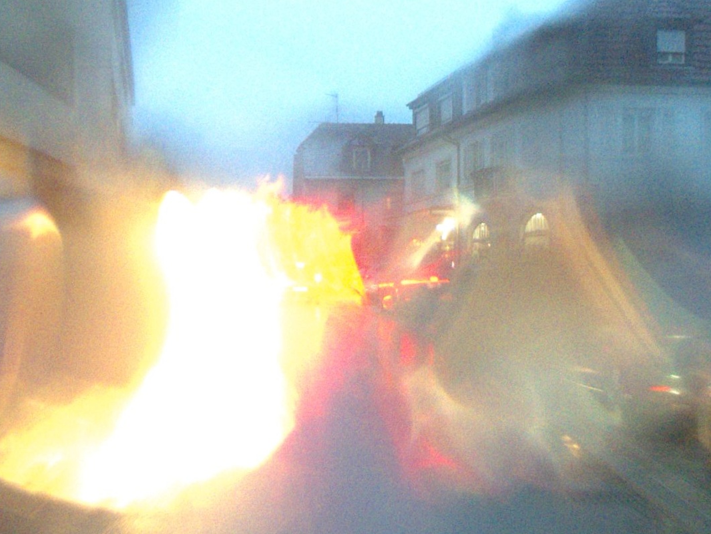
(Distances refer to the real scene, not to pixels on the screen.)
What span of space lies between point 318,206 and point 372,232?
3828 millimetres

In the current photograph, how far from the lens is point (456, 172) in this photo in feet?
163

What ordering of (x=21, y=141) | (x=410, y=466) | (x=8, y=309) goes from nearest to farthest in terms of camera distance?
1. (x=410, y=466)
2. (x=8, y=309)
3. (x=21, y=141)

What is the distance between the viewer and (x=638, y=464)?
26.9 feet

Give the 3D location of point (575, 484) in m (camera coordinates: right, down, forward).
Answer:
(1.55, 1.45, 7.59)

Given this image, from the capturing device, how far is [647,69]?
3761cm

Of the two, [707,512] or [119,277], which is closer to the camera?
[707,512]

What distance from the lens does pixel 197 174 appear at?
211 ft

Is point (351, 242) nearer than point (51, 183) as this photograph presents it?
No

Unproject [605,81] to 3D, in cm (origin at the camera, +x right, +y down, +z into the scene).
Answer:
(859, -607, 3702)

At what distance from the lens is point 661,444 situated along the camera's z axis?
29.3ft

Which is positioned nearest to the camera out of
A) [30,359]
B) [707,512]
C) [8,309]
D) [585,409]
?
[707,512]

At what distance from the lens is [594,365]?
34.7ft

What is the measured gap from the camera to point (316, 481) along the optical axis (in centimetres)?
746

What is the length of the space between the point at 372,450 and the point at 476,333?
1137 cm

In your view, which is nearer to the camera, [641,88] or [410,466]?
[410,466]

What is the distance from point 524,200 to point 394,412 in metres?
31.3

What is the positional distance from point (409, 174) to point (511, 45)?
1726 centimetres

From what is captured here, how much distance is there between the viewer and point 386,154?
235 ft

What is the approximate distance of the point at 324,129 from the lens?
7309cm

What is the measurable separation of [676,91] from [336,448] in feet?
105

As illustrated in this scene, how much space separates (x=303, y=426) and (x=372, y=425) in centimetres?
63

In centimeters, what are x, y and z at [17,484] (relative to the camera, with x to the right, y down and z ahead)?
(-233, 142, 744)
